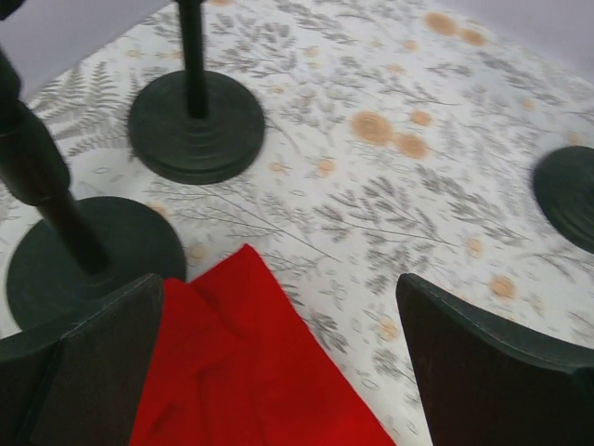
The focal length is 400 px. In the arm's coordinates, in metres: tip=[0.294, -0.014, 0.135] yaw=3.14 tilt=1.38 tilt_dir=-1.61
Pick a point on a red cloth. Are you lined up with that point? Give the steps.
Red cloth: at (247, 386)
Where the gripper would land if lowered vertically: (254, 341)
Error right in the picture ≈ -0.003 m
Error up in the picture ≈ -0.025 m
Picture right, in the arm's axes = (cos(yaw), sin(yaw)) = (cos(3.14), sin(3.14)) = (-1.000, 0.002)
Picture up, in the arm's axes = (-sin(yaw), cos(yaw)) = (-0.002, -1.000)
Move = error right · picture right + error up · picture up = -0.003 · (-1.000, 0.002) + (-0.025) · (-0.002, -1.000) = (0.003, 0.025) m
Goal = tip + move = (0.294, -0.014) + (0.003, 0.025) = (0.297, 0.011) m
Length of the move = √(0.003² + 0.025²) = 0.025 m
Lined up (within 0.02 m)? 0.025 ≥ 0.02, so no
